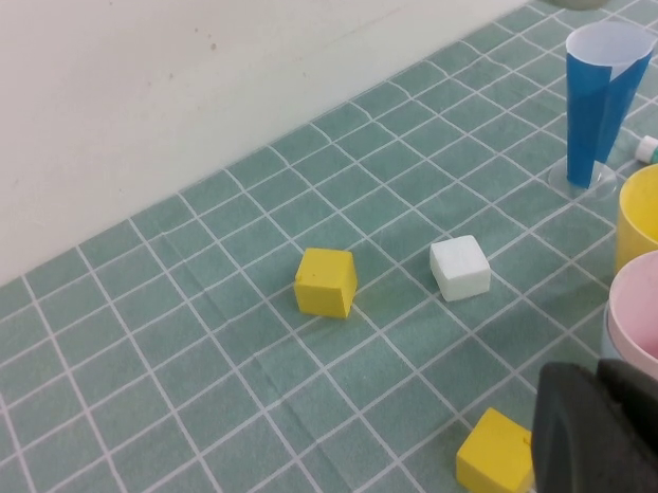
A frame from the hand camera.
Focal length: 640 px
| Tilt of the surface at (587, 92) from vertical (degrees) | 7 |
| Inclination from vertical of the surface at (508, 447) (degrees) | 89 |
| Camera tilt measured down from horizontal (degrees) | 45 |
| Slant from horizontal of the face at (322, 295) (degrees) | 90 |
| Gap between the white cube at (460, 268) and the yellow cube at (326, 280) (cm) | 5.4 |
